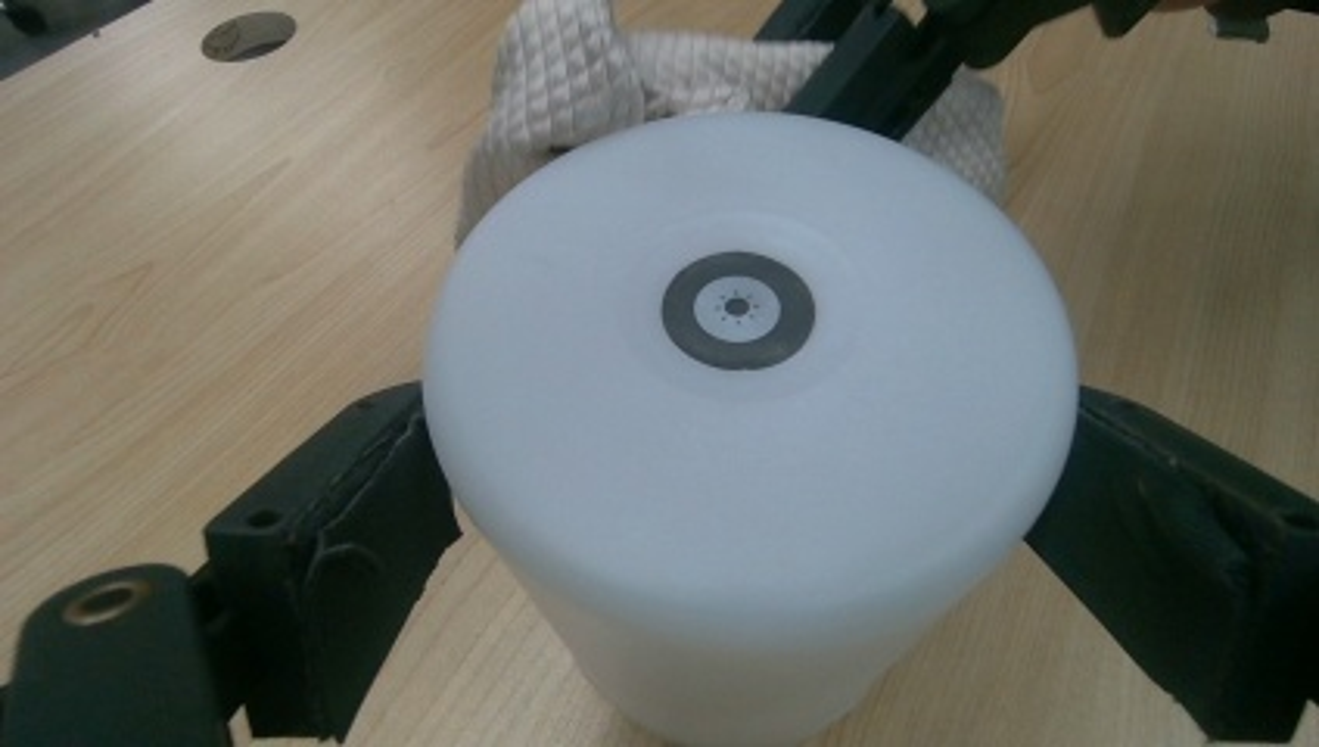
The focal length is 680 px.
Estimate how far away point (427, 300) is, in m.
0.25
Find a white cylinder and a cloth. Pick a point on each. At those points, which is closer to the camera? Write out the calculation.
White cylinder: pixel (754, 362), depth ≈ 7.0 cm
Cloth: pixel (592, 79), depth ≈ 11.5 cm
Depths: 7.0 < 11.5
Closer to the camera: white cylinder
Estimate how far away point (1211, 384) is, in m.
0.21
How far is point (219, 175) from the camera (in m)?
0.29
